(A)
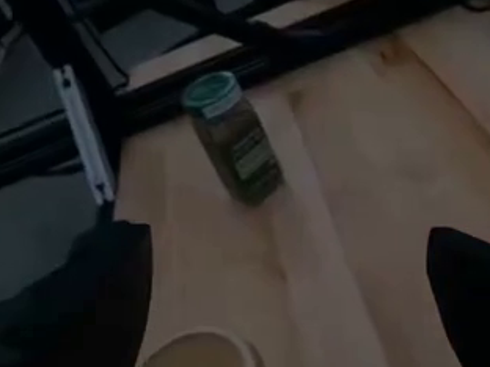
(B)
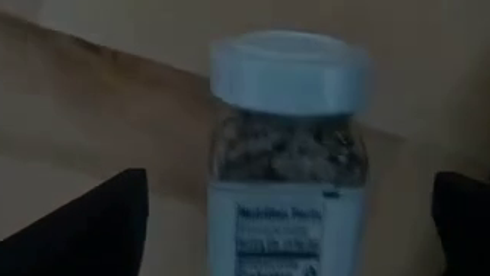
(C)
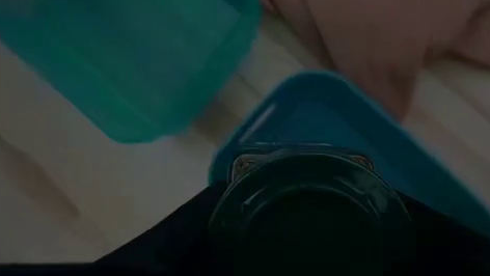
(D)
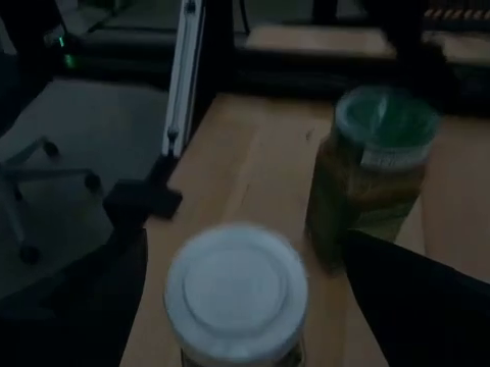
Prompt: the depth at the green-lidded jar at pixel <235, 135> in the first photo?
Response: 39.1 cm.

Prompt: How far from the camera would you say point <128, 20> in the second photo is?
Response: 15.6 cm.

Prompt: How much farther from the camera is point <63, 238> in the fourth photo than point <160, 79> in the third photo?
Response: 93.3 cm.

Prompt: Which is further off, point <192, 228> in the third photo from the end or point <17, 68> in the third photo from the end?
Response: Point <192, 228> in the third photo from the end.

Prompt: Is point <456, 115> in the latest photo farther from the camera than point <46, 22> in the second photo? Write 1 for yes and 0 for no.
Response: 1

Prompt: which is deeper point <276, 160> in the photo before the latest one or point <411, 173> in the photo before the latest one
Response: Point <411, 173> in the photo before the latest one.

